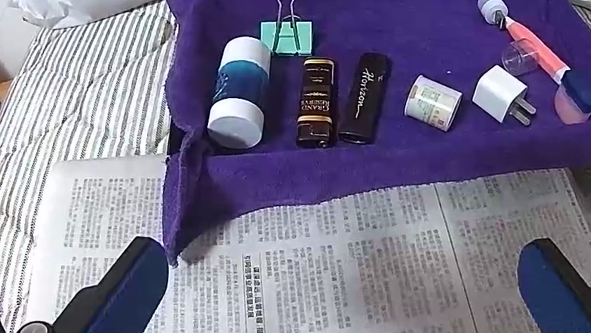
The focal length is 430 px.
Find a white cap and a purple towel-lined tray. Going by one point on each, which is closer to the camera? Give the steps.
White cap: pixel (235, 124), depth ≈ 26.1 cm
Purple towel-lined tray: pixel (414, 10), depth ≈ 37.9 cm
Comparison: 26.1 < 37.9
Closer to the camera: white cap
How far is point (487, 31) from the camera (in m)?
0.36
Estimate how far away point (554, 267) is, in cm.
9.0
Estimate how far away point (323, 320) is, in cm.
21.4
